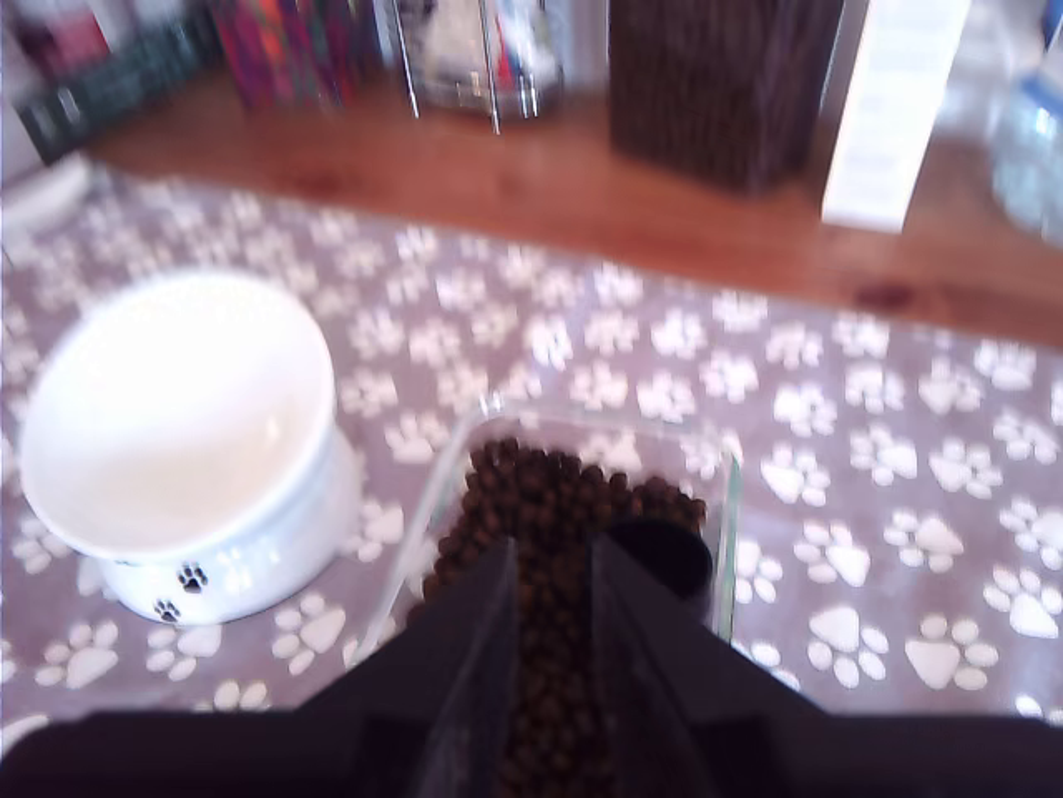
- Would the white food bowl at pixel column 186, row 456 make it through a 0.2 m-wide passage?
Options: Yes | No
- Yes
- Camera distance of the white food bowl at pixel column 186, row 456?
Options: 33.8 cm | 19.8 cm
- 33.8 cm
